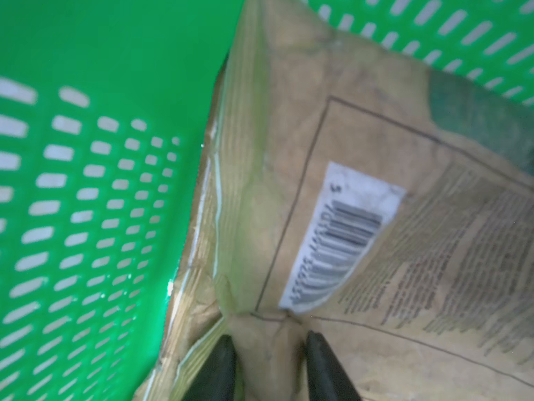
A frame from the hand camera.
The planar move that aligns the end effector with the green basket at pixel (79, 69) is 4 cm left and 9 cm up.
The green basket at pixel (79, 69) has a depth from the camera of 5 cm.
